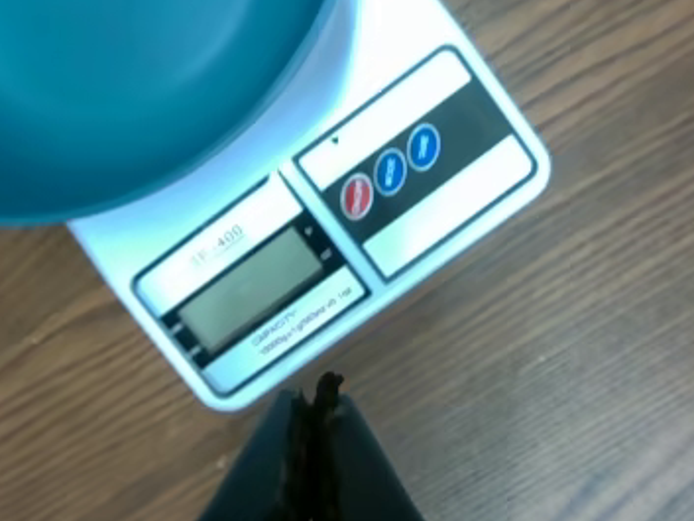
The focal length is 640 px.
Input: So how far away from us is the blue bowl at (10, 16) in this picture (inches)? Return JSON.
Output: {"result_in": 8.4}
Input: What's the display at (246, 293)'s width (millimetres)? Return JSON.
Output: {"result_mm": 20}
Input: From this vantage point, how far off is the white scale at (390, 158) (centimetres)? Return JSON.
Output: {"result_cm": 22.3}
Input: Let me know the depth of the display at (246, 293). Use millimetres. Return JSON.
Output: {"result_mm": 229}
